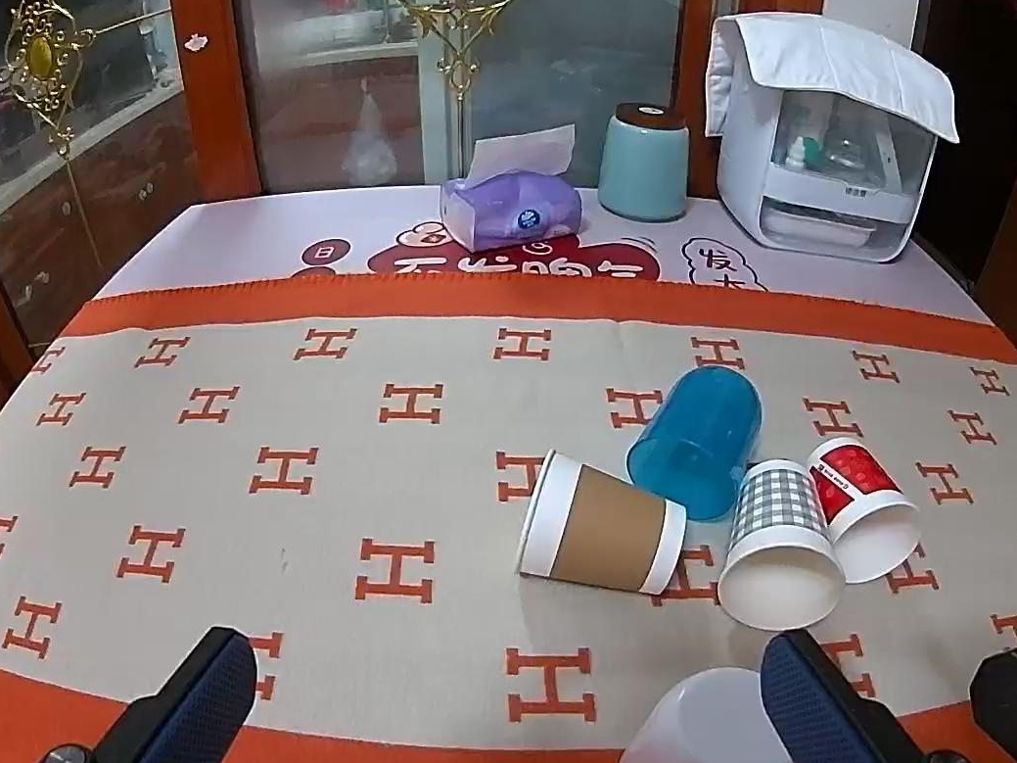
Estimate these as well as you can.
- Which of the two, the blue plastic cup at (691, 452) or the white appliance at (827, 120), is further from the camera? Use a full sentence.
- Comparing the white appliance at (827, 120) and the blue plastic cup at (691, 452), the more distant object is the white appliance.
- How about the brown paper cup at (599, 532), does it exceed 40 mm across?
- yes
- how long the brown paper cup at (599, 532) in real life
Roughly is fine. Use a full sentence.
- Physically, the brown paper cup at (599, 532) is about 83 mm in length.
